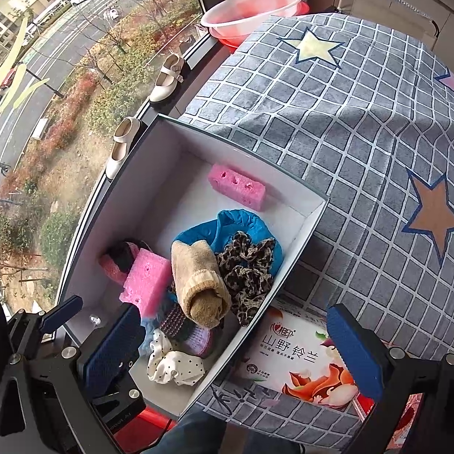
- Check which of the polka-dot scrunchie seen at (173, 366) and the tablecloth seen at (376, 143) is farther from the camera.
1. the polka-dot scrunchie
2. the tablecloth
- 2.
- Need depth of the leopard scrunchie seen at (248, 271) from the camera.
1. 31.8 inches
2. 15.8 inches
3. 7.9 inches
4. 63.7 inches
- 3.
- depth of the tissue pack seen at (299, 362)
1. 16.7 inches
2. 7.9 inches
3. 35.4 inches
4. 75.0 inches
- 2.
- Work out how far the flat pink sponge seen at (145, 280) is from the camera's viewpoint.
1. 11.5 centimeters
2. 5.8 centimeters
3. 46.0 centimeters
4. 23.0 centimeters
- 4.
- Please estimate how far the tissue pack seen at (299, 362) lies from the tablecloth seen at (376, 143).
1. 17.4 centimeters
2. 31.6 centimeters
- 2.
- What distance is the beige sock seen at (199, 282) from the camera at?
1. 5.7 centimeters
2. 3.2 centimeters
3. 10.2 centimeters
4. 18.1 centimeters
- 4.
